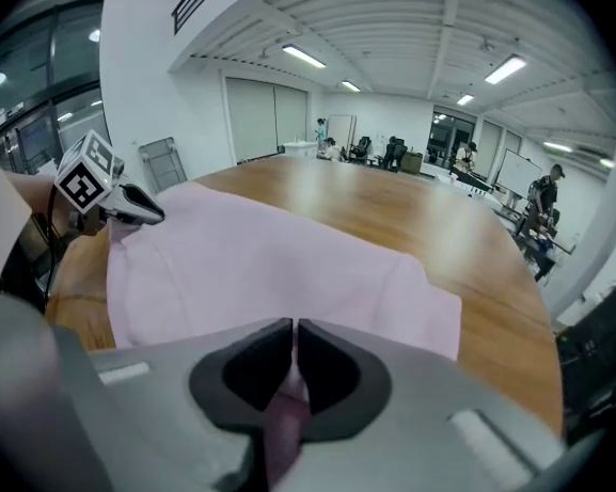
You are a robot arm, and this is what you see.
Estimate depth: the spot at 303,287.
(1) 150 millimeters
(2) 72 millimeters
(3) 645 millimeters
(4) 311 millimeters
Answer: (1)
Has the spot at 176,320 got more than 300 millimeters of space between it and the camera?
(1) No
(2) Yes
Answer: (1)
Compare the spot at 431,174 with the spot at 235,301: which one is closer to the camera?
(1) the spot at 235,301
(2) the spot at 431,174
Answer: (1)
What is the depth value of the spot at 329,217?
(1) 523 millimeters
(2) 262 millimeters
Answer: (2)
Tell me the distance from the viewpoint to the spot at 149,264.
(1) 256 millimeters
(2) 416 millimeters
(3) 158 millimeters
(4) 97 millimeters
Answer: (3)
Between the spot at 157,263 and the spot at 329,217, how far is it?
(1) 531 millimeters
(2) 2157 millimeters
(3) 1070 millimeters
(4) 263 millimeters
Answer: (4)
